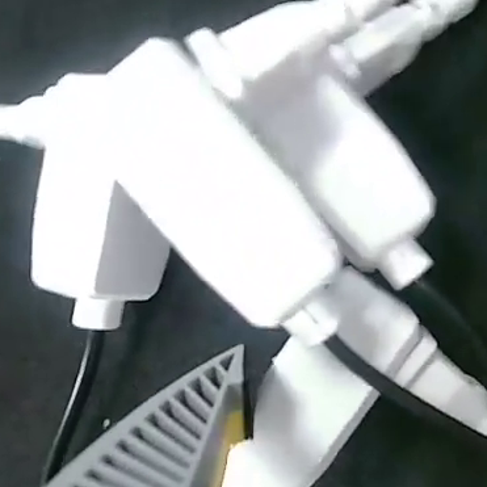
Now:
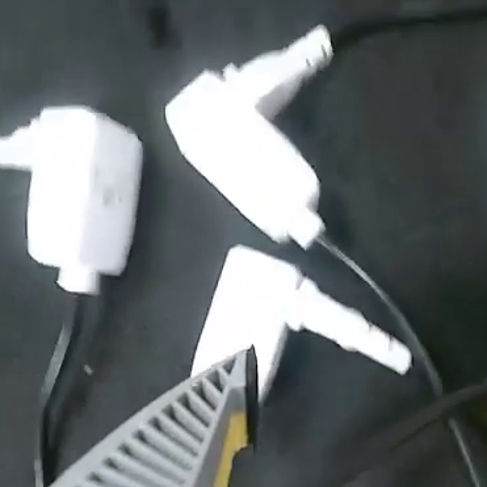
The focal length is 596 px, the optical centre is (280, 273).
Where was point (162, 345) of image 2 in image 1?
hidden
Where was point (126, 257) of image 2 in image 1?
[159, 276]
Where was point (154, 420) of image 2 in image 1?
on the gripper
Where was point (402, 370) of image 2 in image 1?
out of view
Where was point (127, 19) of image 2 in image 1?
out of view
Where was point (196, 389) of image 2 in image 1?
on the gripper
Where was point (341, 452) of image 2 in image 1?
out of view
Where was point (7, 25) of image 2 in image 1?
out of view
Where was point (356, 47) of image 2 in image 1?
out of view
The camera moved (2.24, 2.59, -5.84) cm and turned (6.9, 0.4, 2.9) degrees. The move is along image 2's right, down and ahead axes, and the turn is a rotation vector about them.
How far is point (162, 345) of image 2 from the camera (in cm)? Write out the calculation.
Same point in image 1: hidden, so can't triangulate
Depth ≈ 20.4 cm
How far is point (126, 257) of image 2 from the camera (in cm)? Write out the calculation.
Same point in image 1: (159, 276)
Lens distortion: small
With the camera's turn undone = (159, 276) rotated by (-6.9, -0.4, -2.9) degrees = (156, 355)
Disparity in y = 355 − 257 = 98 px
Pixels from centre = 355 − 273 = 82 px
Depth = (focal length × move down − pixels from centre × move ahead) ÷ disparity = (596 × 2.59 − 82 × (-5.84)) ÷ 98 = (1543.64 − (-478.88)) ÷ 98 = 2022.52 ÷ 98 = 20.6 cm
